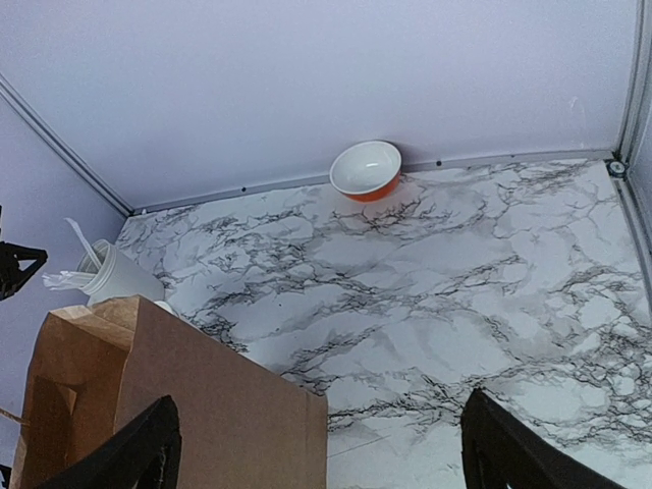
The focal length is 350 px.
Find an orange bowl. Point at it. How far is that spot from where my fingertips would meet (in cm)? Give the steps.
Where the fingertips would meet: at (321, 419), depth ≈ 9.4 cm
Orange bowl: at (365, 172), depth ≈ 57.9 cm
Ahead = object depth − fingertip depth = 57.9 − 9.4 = 48.5 cm
Right of the fingertips ≈ 7.9 cm
Down from the fingertips ≈ -16.7 cm
Total distance = √(ahead² + right² + down²) = √(48.5² + 7.9² + (-16.7)²) = 51.9 cm
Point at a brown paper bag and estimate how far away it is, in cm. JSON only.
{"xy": [107, 359], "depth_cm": 25.9}
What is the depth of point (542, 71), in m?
0.386
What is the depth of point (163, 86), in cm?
55.2
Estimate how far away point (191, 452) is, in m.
0.171
